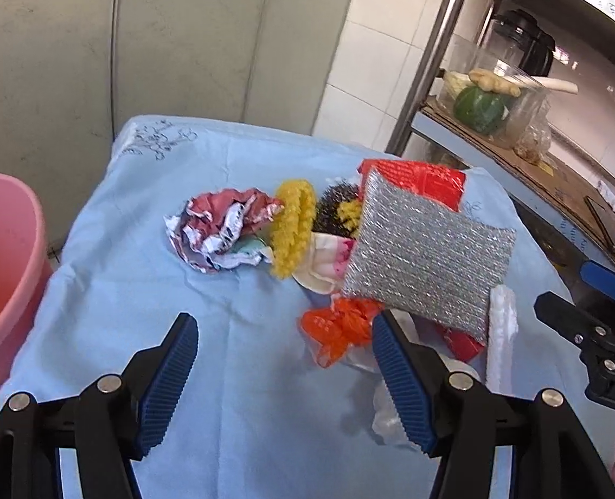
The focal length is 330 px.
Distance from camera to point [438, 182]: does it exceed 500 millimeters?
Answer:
no
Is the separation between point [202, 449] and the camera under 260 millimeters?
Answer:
yes
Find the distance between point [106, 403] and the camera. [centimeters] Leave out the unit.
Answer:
6.3
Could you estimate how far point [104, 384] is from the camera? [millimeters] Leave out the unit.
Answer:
69
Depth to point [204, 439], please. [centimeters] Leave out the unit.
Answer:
14.9
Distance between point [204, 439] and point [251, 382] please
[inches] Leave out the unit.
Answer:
1.8
